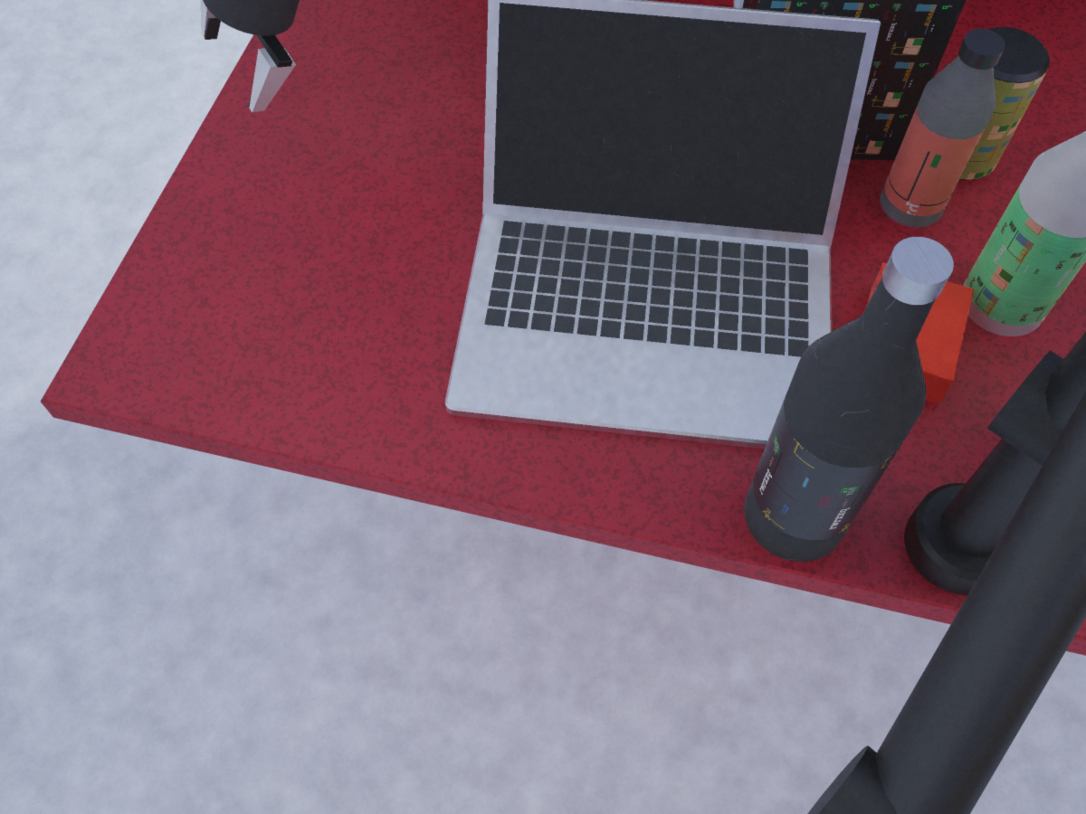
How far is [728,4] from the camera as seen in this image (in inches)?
41.80

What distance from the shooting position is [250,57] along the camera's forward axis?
1022mm

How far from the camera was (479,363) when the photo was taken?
82.4 centimetres

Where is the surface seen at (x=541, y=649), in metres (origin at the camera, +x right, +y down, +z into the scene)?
(-0.002, 0.377, 1.594)

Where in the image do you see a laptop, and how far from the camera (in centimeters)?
[656,213], 88.6 centimeters

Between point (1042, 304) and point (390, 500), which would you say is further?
point (390, 500)

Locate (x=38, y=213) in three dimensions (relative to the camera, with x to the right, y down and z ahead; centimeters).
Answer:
(-100.3, -38.4, 204.5)

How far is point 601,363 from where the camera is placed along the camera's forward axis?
82.3 cm

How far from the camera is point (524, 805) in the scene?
4.850ft

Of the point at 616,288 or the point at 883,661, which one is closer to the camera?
the point at 616,288

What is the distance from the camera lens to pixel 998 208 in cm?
92.1

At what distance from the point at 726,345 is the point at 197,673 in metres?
1.106

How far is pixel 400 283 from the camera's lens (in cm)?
87.9

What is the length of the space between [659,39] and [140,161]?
1.612m

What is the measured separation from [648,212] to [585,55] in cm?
14.2

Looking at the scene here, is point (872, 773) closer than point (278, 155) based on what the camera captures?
Yes

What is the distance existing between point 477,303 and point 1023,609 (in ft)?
1.722

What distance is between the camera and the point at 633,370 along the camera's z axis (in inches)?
32.28
